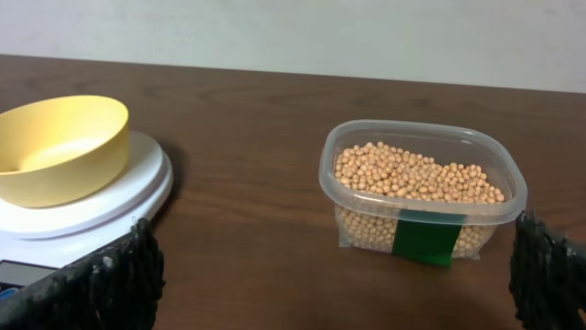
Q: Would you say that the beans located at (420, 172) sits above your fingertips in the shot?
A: yes
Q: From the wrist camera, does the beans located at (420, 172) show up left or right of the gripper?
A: right
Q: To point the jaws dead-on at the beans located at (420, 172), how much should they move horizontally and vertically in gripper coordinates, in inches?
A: right 3.0 in / down 3.3 in
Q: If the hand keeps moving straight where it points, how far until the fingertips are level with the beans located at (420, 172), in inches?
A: 7.4 in
